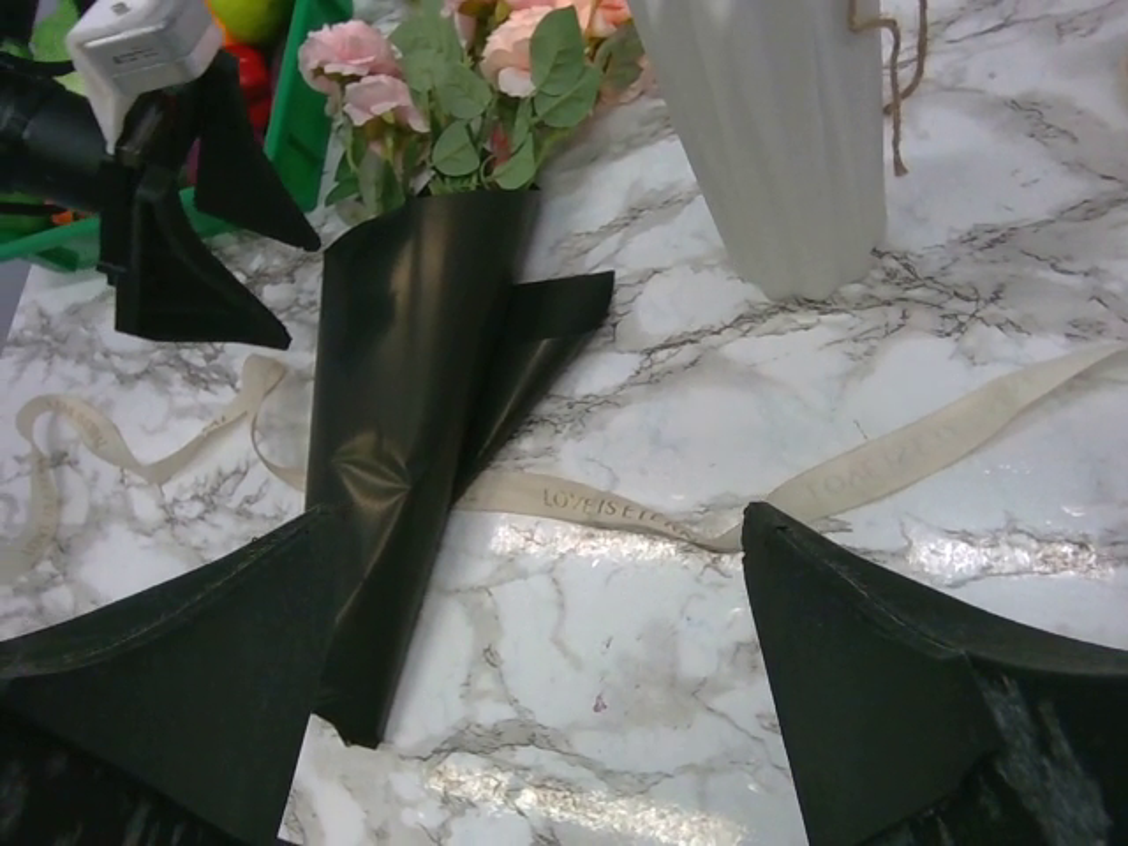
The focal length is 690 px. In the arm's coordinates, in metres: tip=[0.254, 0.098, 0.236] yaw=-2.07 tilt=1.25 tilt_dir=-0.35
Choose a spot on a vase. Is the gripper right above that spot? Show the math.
Vase: at (769, 83)
Going straight down, the gripper lands at: (745, 606)
Offset right in the picture ~ 0.056 m
Offset up in the picture ~ 0.149 m
Picture right, in the arm's axes = (cos(yaw), sin(yaw)) = (cos(-2.07), sin(-2.07)) = (-0.479, -0.878)
Picture up, in the arm's axes = (-sin(yaw), cos(yaw)) = (0.878, -0.479)
Move = offset right * picture right + offset up * picture up = 0.056 * (-0.479, -0.878) + 0.149 * (0.878, -0.479) = (0.104, -0.121) m
Goal = tip + move = (0.254, 0.098) + (0.104, -0.121) = (0.358, -0.023) m
Distance to move = sqrt(0.104**2 + (-0.121)**2) = 0.160 m
Lined up (within 0.02 m)? 0.160 >= 0.02, so no
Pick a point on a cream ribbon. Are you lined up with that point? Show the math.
Cream ribbon: at (878, 467)
Going straight down, the gripper lands at: (745, 606)
Offset right in the picture ~ 0.070 m
Offset up in the picture ~ 0.061 m
Picture right, in the arm's axes = (cos(yaw), sin(yaw)) = (cos(-2.07), sin(-2.07)) = (-0.479, -0.878)
Picture up, in the arm's axes = (-sin(yaw), cos(yaw)) = (0.878, -0.479)
Move = offset right * picture right + offset up * picture up = 0.070 * (-0.479, -0.878) + 0.061 * (0.878, -0.479) = (0.020, -0.091) m
Goal = tip + move = (0.254, 0.098) + (0.020, -0.091) = (0.274, 0.007) m
Distance to move = sqrt(0.020**2 + (-0.091)**2) = 0.093 m
Lined up (within 0.02 m)? 0.093 >= 0.02, so no
